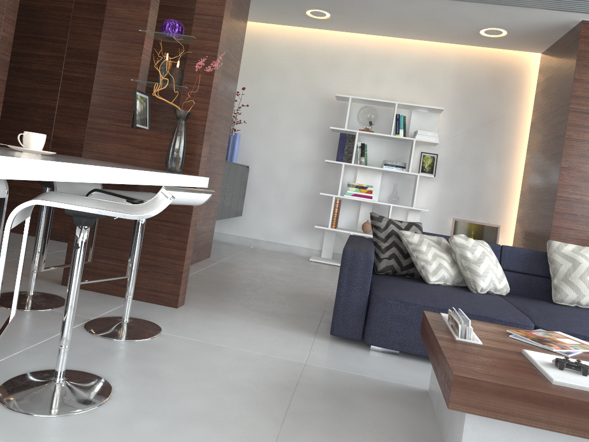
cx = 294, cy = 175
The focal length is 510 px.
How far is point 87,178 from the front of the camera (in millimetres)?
1708

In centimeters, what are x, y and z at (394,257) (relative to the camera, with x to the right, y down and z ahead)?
(65, 53, 327)

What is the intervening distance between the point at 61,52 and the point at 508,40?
4.24m

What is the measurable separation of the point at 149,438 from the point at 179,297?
4.64 ft

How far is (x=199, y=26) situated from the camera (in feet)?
9.59

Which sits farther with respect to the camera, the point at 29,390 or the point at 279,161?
the point at 279,161

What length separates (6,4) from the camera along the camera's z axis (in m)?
3.11

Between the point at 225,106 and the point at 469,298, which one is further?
the point at 225,106

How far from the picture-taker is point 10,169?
1.34 m

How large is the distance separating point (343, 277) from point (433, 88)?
351 centimetres

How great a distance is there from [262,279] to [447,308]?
181cm

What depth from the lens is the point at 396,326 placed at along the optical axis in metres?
2.61

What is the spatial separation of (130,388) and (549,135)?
429 centimetres

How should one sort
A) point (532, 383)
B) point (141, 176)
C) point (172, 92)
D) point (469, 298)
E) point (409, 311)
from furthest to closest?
point (172, 92) → point (469, 298) → point (409, 311) → point (141, 176) → point (532, 383)

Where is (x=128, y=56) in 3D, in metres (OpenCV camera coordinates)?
(-0.97, -0.70, 2.98)

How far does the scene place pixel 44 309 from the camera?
2491mm

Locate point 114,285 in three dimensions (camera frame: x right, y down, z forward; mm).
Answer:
(-1040, 637, 2941)

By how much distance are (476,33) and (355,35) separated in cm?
134

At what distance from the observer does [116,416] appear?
1586mm

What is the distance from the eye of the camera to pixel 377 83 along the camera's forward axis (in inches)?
225

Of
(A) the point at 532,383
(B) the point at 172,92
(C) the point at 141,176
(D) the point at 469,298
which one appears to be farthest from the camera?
(B) the point at 172,92

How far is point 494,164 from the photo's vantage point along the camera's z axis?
5495mm

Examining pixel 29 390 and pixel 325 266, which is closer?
pixel 29 390
